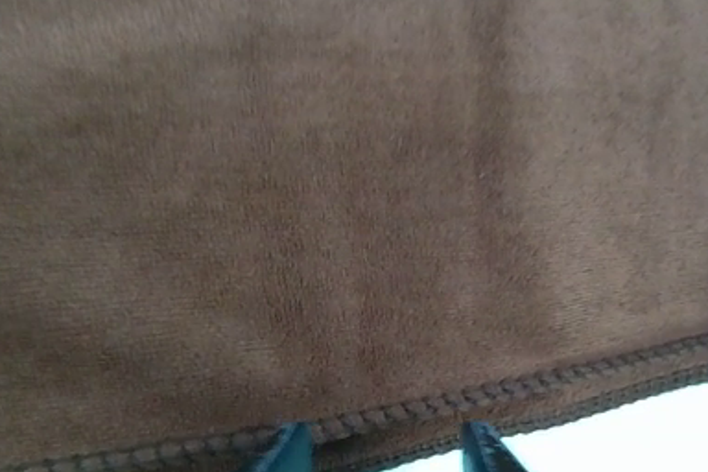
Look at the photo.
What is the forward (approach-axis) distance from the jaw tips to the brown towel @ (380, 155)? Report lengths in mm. 58 mm
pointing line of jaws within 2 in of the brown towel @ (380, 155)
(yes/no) yes
